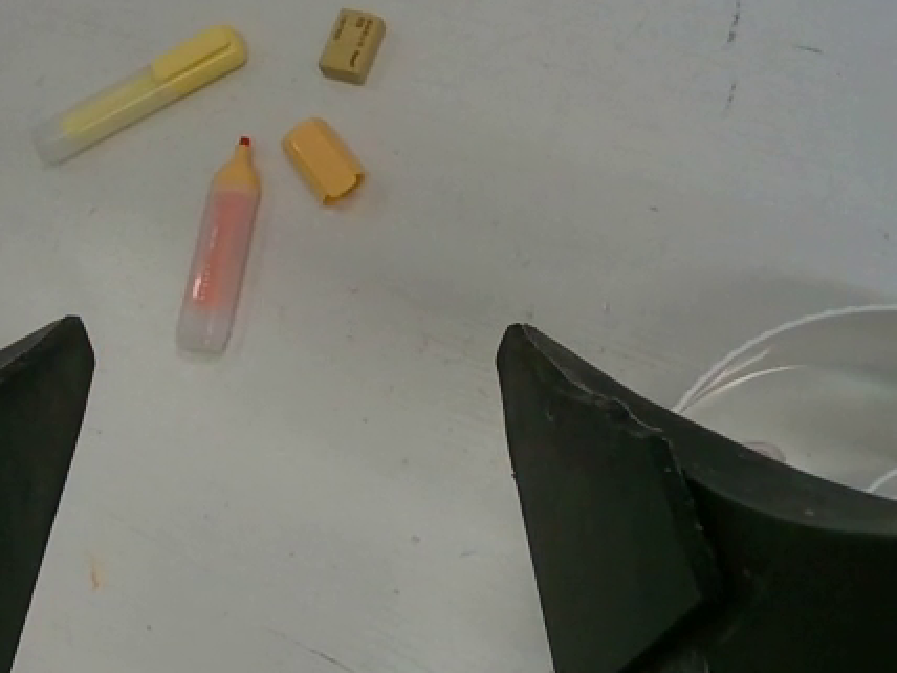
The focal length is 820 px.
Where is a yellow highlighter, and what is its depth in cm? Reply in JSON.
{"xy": [139, 89], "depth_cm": 41.3}
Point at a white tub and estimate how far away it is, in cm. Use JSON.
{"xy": [872, 365], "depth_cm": 26.7}
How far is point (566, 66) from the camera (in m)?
0.38
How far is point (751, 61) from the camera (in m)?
0.35
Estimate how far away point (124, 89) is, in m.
0.42
